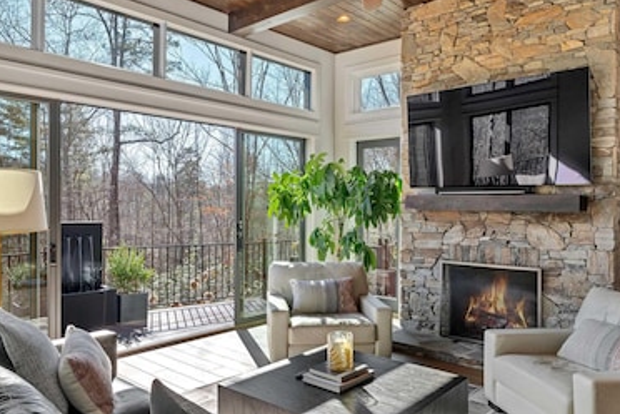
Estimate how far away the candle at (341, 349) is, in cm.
291.8
